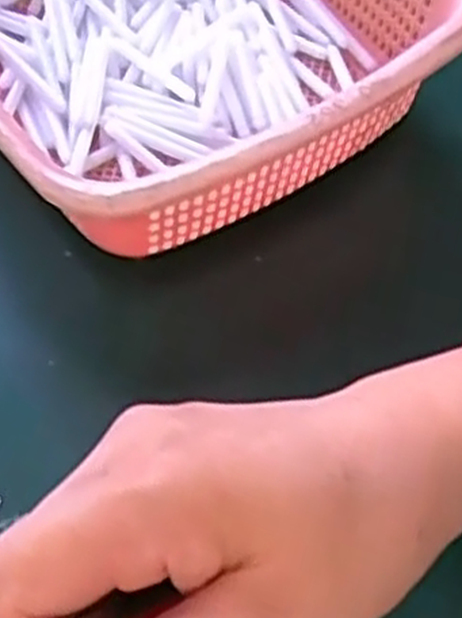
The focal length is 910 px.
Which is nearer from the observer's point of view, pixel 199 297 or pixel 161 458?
pixel 161 458

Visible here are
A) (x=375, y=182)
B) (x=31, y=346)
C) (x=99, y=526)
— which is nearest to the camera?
(x=99, y=526)

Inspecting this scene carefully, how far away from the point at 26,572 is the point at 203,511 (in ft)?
0.134

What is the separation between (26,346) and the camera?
0.371 meters

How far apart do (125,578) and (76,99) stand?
0.881 feet

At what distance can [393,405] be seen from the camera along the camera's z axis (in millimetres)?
250

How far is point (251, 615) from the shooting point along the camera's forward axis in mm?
204

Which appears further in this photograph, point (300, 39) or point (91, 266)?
point (300, 39)

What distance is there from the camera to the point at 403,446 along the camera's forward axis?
231 millimetres

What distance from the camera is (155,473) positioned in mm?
207

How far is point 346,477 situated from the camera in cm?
21.7

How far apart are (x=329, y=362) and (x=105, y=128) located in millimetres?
147

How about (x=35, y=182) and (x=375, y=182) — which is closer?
(x=35, y=182)

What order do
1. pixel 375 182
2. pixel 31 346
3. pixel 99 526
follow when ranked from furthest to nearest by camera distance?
pixel 375 182, pixel 31 346, pixel 99 526

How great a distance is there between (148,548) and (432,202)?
258 millimetres

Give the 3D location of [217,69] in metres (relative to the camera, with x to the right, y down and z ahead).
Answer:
(-0.007, -0.116, 0.433)

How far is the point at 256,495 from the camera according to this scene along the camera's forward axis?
0.674 ft

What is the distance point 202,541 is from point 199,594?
0.014m

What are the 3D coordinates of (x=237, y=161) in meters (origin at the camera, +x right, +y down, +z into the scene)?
(0.002, -0.053, 0.323)

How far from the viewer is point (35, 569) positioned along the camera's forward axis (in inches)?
7.90

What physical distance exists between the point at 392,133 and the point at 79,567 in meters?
0.274

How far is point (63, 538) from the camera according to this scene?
0.202 m

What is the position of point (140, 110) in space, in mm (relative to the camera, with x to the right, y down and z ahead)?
(-42, -92, 415)
